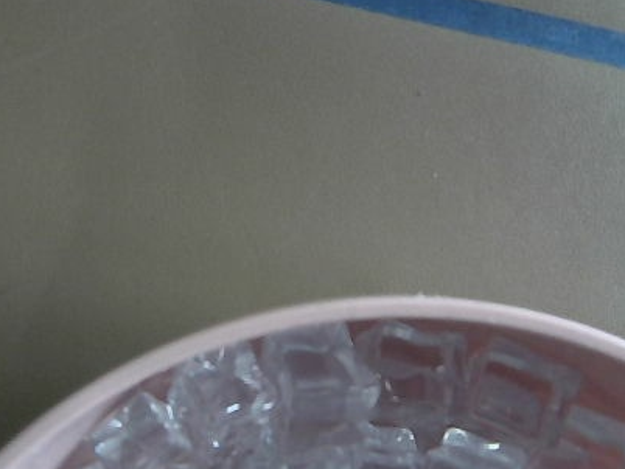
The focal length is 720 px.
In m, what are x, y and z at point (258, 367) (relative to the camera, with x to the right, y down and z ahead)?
(-0.013, 0.031, 0.168)

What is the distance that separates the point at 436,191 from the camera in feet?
0.723

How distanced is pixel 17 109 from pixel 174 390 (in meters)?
0.104

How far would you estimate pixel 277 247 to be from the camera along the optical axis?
221mm

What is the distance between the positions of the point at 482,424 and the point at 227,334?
0.082m

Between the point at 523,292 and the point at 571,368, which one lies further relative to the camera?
the point at 523,292

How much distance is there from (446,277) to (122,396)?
0.348 ft

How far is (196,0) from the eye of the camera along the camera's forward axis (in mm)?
212

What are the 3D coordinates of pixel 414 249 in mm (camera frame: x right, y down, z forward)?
(31, 5, 222)

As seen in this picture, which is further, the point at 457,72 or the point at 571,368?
the point at 457,72

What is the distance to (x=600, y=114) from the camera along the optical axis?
8.64 inches

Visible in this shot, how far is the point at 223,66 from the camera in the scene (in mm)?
214

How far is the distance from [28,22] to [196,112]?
5.5 centimetres

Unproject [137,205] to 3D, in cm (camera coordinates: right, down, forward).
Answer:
(-5.3, -0.9, 21.8)

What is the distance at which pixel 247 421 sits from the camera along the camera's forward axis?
0.557 ft

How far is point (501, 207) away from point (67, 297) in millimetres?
136

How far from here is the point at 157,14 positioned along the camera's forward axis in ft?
0.695

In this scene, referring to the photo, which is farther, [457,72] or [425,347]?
[457,72]

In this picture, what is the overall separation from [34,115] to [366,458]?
0.137m

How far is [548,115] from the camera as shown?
0.219 m

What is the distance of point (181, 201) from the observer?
218 mm
